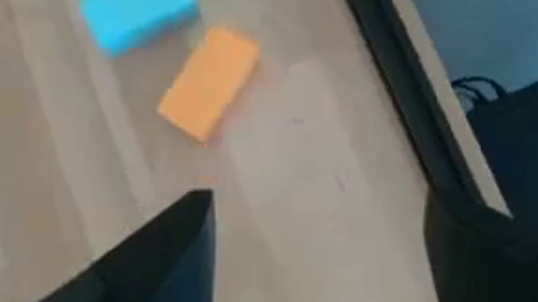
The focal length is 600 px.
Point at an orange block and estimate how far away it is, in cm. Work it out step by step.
Pixel: (220, 63)
Edges: (179, 127), (239, 35)
Apparent size = √((239 - 179)² + (127 - 35)²) = 110 px
Actual size ≈ 6.2 cm
Depth = focal length · actual size / apparent size = 600 · 6.2 / 110 = 33.8 cm
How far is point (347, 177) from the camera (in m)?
0.348
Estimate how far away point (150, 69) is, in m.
0.361
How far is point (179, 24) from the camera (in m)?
0.362
